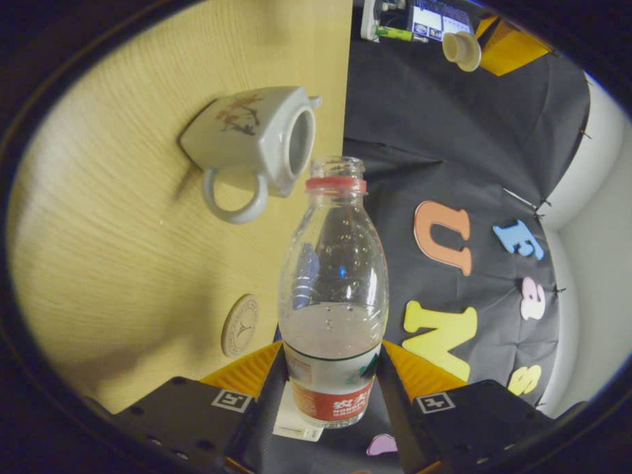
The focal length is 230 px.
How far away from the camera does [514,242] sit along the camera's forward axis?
0.823 metres

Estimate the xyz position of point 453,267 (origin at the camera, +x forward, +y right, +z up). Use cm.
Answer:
(70.5, 51.5, -12.7)

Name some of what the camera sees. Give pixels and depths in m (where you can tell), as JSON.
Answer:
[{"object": "teapot lid", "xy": [461, 50]}, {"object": "round coaster", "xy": [239, 325]}, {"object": "white teapot", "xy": [251, 141], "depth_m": 0.119}, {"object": "water bottle", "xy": [334, 289]}]

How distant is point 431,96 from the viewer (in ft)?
2.310

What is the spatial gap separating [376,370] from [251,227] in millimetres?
256

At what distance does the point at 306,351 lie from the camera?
0.094m

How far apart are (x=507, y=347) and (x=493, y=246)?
0.542m

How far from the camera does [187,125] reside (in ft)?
0.442

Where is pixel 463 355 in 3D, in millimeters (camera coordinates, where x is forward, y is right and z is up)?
(522, 499, -462)

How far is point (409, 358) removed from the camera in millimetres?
97

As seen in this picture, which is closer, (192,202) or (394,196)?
(192,202)

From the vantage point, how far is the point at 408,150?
102.6 cm

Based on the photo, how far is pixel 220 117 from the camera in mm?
124

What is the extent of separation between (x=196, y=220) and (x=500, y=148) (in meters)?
1.380

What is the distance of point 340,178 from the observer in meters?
0.102

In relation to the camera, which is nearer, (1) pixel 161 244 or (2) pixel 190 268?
(1) pixel 161 244

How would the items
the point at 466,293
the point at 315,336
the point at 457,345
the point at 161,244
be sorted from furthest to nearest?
the point at 466,293 → the point at 457,345 → the point at 161,244 → the point at 315,336

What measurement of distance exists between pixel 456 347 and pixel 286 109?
0.828 m
